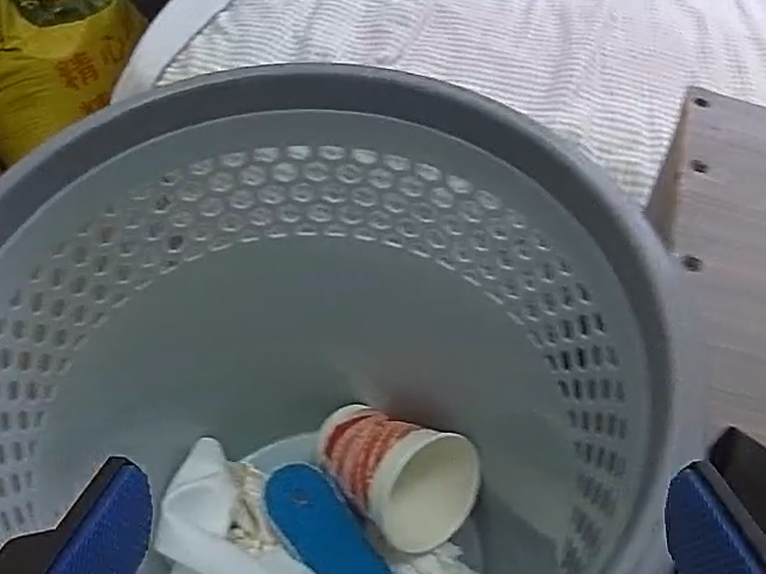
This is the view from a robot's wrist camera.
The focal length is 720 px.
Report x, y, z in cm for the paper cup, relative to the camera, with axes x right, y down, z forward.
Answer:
(0.1, 11.1, 37.5)
